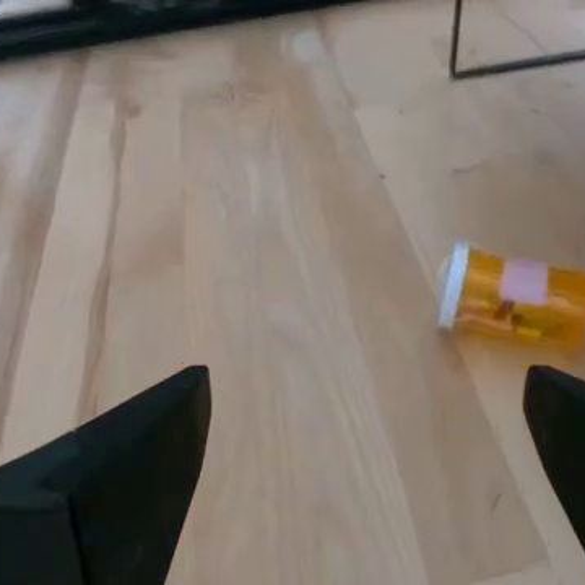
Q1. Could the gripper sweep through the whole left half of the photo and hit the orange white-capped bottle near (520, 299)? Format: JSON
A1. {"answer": "no"}

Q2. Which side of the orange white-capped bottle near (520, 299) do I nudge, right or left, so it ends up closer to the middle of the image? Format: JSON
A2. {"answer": "right"}

